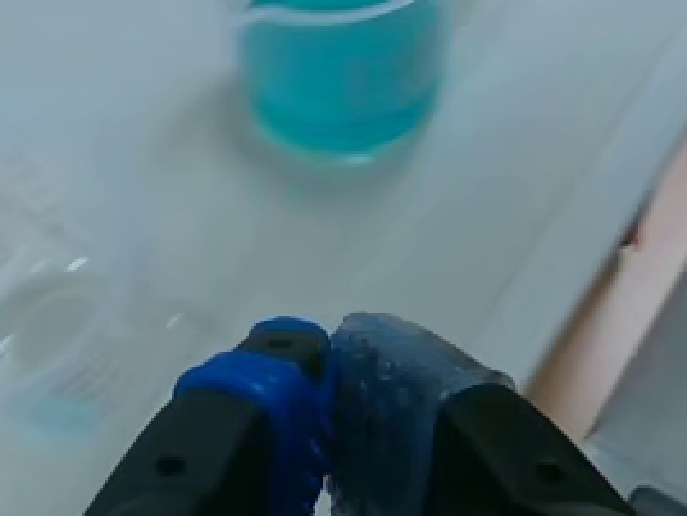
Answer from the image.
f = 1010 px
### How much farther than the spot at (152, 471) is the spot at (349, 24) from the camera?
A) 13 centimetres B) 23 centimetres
B)

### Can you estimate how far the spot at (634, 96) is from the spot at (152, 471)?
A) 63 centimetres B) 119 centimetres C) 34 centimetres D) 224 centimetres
C)

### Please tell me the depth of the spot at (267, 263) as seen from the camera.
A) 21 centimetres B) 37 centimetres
B)

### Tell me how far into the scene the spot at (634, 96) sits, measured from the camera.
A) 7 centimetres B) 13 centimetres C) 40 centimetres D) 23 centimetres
C)

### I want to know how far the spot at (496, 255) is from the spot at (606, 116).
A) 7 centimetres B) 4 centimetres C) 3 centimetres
A)

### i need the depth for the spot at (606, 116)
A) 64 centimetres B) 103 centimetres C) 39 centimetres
C)

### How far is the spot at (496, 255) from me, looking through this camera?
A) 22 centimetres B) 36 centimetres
B)

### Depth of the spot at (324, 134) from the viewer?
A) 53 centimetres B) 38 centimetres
B)

